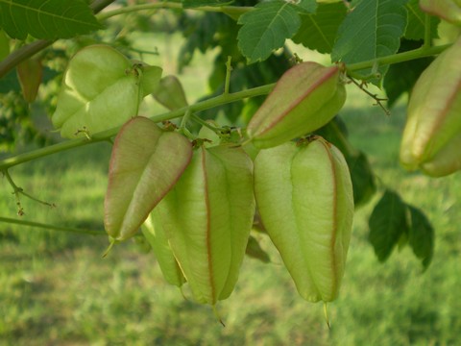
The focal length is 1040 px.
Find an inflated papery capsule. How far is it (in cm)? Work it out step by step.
Pixel: (306, 211)
Edges: (293, 142), (324, 300)
Apparent size = √((324 - 293)² + (300 - 142)²) = 161 px
Actual size ≈ 4.2 cm
Distance from the camera = focal length · actual size / apparent size = 1040 · 4.2 / 161 = 27.1 cm
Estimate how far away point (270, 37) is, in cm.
30.2
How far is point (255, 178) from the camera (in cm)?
27.4
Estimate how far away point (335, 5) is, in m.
0.34
